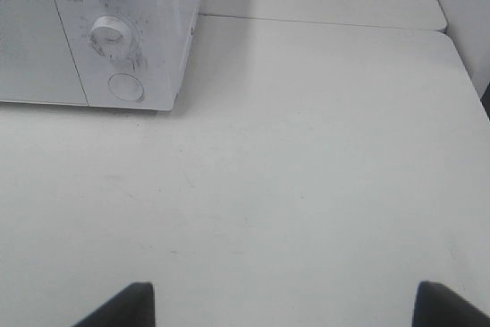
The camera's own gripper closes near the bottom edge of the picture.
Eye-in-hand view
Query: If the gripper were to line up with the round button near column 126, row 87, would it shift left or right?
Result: Left.
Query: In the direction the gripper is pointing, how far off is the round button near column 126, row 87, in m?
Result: 0.395 meters.
